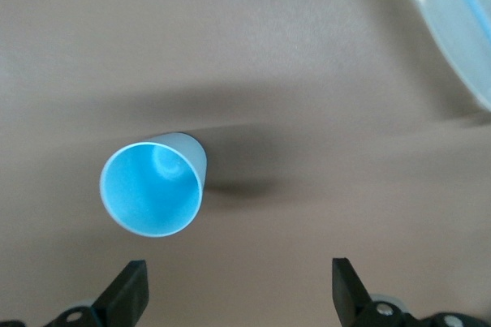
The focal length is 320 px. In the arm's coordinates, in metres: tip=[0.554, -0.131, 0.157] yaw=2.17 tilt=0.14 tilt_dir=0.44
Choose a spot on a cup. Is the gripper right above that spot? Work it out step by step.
Cup: pixel (152, 179)
Going straight down, the gripper lands at: (252, 167)
Error right in the image ~ -0.098 m
Error up in the image ~ -0.006 m
Image right, in the arm's axes = (cos(yaw), sin(yaw)) = (cos(2.17), sin(2.17)) = (-0.564, 0.826)
Image up, in the arm's axes = (-sin(yaw), cos(yaw)) = (-0.826, -0.564)
Move = error right * image right + error up * image up = -0.098 * (-0.564, 0.826) + (-0.006) * (-0.826, -0.564) = (0.060, -0.078) m
Target = tip + move = (0.554, -0.131) + (0.060, -0.078) = (0.614, -0.209) m
Length of the move = sqrt(0.060**2 + (-0.078)**2) = 0.098 m
Lined up (within 0.02 m)? 0.098 >= 0.02, so no
